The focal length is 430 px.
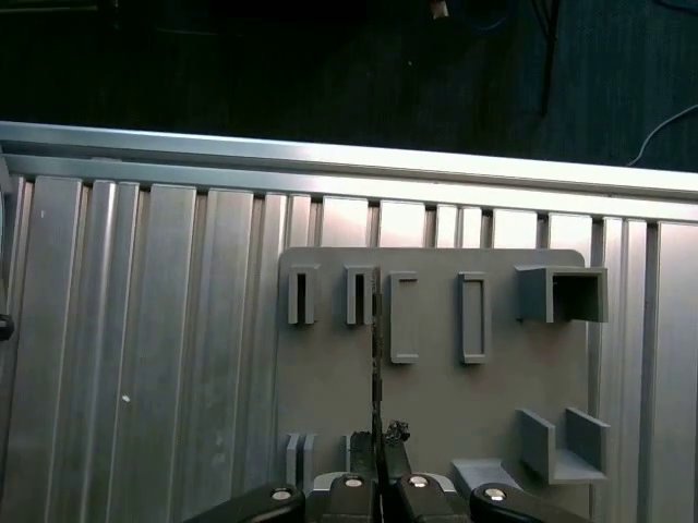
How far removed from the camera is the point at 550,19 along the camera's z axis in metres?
1.030

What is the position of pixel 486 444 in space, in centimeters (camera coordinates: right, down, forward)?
(9.3, 11.8, 28.6)

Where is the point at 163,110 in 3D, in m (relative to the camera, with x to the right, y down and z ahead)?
(-0.474, -0.404, 1.104)

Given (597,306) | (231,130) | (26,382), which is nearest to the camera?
(597,306)

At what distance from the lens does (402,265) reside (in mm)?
289

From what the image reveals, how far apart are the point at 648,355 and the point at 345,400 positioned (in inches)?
8.41

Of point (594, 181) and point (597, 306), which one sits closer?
point (597, 306)

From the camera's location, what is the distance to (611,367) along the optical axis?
0.297 metres

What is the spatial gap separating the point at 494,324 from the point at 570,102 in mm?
1092

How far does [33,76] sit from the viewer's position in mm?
1106

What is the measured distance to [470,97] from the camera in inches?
44.24

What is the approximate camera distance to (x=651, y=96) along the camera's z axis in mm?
1154

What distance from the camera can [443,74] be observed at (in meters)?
1.126

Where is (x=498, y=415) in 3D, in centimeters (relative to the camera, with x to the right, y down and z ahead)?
(10.1, 9.9, 28.7)

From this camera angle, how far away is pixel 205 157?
297mm

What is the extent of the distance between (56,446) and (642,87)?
1452 millimetres

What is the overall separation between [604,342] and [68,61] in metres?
1.344

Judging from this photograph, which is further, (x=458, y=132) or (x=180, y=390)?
(x=458, y=132)

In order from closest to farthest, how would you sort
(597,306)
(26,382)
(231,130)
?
1. (597,306)
2. (26,382)
3. (231,130)

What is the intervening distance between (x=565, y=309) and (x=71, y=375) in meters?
0.335

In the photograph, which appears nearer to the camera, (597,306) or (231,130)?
(597,306)

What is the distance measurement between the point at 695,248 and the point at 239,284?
32.1cm

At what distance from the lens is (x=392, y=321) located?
0.277m
